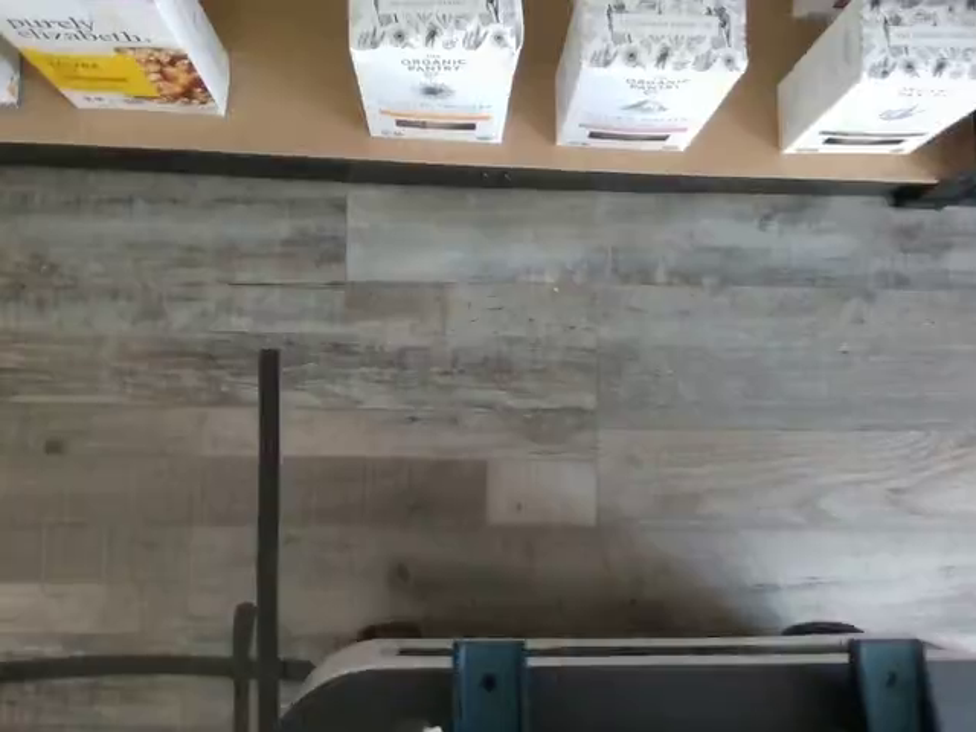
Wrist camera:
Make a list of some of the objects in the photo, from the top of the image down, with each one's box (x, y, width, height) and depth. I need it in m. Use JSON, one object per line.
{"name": "white cardboard box", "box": [778, 0, 198, 154], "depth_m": 0.681}
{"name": "white cardboard box", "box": [0, 0, 229, 114], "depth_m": 0.717}
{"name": "white cardboard box", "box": [557, 0, 190, 151], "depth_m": 0.677}
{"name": "white cardboard box", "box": [349, 0, 174, 143], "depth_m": 0.694}
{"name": "white cardboard box", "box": [0, 38, 20, 69], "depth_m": 0.793}

